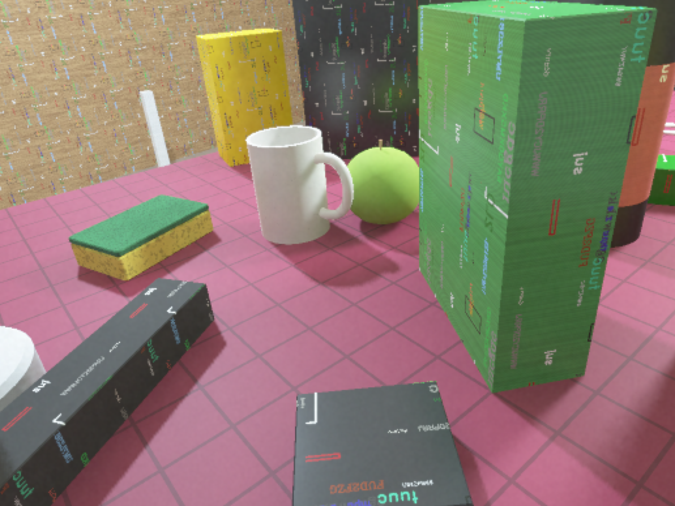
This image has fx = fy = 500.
distance to the sponge at pixel (141, 236) minus distance to the spot at (118, 393) (m)	0.162
distance from camera to the mug at pixel (294, 184) (m)	0.464
the spot at (441, 200)/the box at pixel (244, 88) farther from lens	box at pixel (244, 88)
estimated depth of the spot at (300, 380) (m)	0.326
